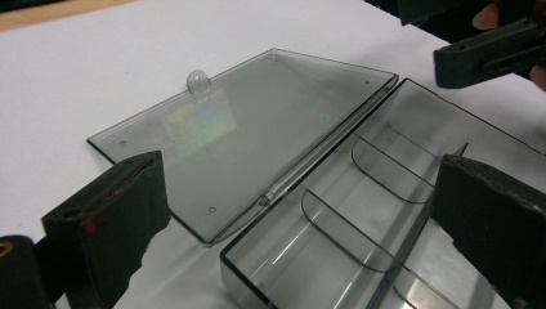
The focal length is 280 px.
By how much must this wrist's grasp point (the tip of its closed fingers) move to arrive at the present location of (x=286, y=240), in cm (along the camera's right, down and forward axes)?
(-0.2, 4.1, 4.6)

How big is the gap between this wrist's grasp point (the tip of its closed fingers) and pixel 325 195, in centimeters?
7.5

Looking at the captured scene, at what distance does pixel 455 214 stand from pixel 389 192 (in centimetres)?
11.4

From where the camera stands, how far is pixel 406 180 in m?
0.199

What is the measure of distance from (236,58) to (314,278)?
204 mm

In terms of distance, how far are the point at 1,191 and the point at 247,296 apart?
151 millimetres

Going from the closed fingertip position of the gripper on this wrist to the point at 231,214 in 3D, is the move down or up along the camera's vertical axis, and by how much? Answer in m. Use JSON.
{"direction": "down", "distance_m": 0.028}

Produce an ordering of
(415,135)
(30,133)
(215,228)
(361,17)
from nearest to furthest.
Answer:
1. (215,228)
2. (30,133)
3. (415,135)
4. (361,17)

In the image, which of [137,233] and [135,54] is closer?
[137,233]

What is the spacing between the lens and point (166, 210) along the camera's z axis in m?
0.086

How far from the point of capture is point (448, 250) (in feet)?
0.559

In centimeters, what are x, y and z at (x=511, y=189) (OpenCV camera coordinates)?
(5.6, 0.8, 6.6)

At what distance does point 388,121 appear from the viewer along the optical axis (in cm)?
23.7

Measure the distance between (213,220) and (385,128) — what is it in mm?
159

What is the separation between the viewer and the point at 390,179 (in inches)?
7.77

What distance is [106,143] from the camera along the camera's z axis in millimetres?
184

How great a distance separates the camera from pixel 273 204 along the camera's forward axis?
4.71 inches

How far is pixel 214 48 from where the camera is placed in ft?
0.890

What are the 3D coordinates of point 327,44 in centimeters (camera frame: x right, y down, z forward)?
(6.0, -12.2, 30.8)

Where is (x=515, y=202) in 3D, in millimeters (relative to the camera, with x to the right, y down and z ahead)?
(55, 11, 63)

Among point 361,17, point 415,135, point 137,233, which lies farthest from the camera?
point 361,17

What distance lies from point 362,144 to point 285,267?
112mm

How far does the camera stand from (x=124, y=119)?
0.199m

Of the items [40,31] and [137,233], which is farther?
[40,31]

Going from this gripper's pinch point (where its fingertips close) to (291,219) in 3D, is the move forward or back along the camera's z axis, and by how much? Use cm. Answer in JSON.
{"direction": "forward", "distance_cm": 5.3}

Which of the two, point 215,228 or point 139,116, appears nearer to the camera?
point 215,228

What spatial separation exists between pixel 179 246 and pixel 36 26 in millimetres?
255
